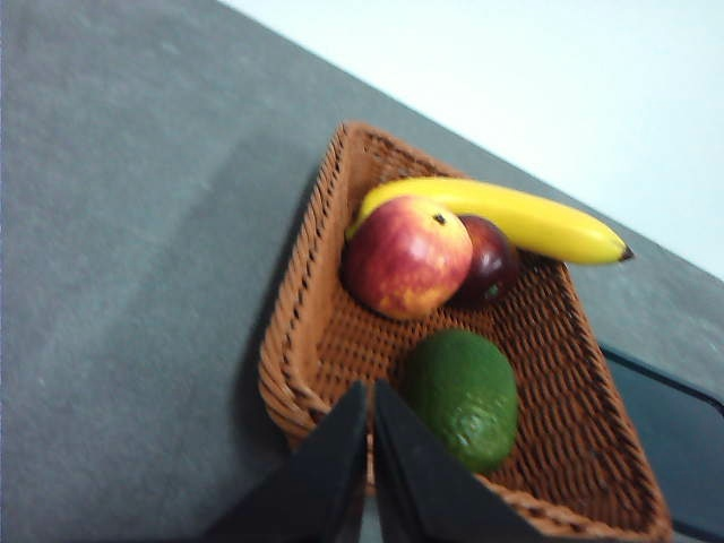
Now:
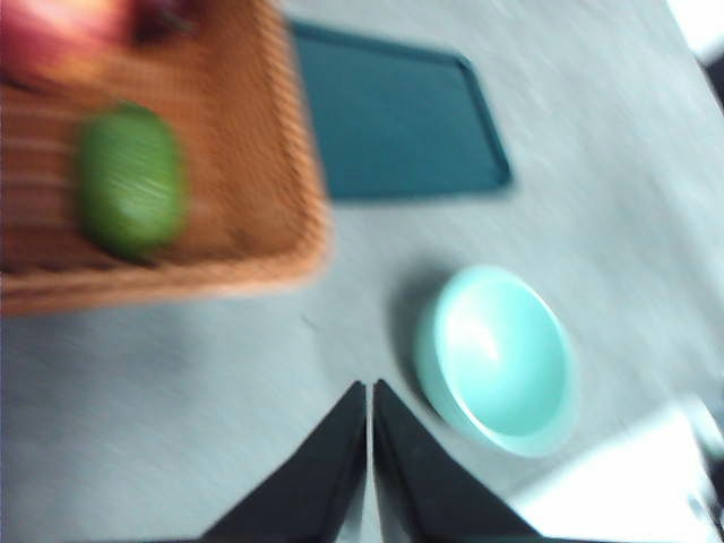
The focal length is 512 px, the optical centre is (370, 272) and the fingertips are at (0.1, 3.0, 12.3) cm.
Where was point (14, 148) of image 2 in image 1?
[352, 351]
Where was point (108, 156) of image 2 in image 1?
[450, 363]
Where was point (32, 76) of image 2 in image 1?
[395, 301]
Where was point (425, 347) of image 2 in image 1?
out of view
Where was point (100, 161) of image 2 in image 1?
[443, 367]
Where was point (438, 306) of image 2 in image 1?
out of view
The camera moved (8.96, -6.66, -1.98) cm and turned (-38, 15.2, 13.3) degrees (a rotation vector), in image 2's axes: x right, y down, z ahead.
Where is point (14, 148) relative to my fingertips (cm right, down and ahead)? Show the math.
Match in image 1: (352, 351)
Lens distortion: small
Corrected for the turn = (352, 351) rotated by (38, -15.2, -13.3) degrees = (172, 3)
Parallax in x = 172 - 14 = 158 px
Pixels from centre = 172 - 370 = -198 px
Depth = (focal length × move right - pixels from centre × move ahead) / parallax = (512 × 8.96 - (-198) × (-1.98)) / 158 = (4587.52 - 392.04) / 158 = 4195.48 / 158 = 26.6 cm
Right of the camera = (x - centre x) × depth / focal length = (14 - 370) × 26.6 / 512 = -18.5 cm
Down from the camera = (y - centre y) × depth / focal length = (148 - 272) × 26.6 / 512 = -6.4 cm
Offset = (right, down, depth) - fingertips = (-18.5, -6.4, 26.6) - (0.1, 3.0, 12.3) = (-18.6, -9.4, 14.3) cm
Would closing now pinch that exact spot? no
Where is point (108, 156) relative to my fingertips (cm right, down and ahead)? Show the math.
Match in image 1: (450, 363)
Lens distortion: small
Corrected for the turn = (450, 363) rotated by (38, -15.2, -13.3) degrees = (287, -4)
Parallax in x = 287 - 108 = 179 px
Pixels from centre = 287 - 370 = -83 px
Depth = (focal length × move right - pixels from centre × move ahead) / parallax = (512 × 8.96 - (-83) × (-1.98)) / 179 = (4587.52 - 164.34) / 179 = 4423.18 / 179 = 24.7 cm
Right of the camera ≈ -12.5 cm
Down from the camera ≈ -5.5 cm
Offset = (right, down, depth) - fingertips = (-12.5, -5.5, 24.7) - (0.1, 3.0, 12.3) = (-12.6, -8.5, 12.4) cm
Would closing now pinch that exact spot? no
